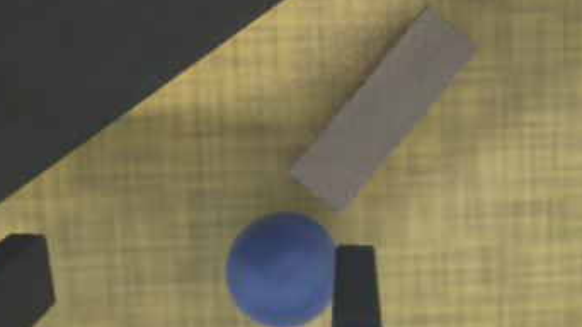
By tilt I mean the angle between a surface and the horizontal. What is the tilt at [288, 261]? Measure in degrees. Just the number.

22

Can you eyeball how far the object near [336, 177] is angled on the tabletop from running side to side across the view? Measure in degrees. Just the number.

50

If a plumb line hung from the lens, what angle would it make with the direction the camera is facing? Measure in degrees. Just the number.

4

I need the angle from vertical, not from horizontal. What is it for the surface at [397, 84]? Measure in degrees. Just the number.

90

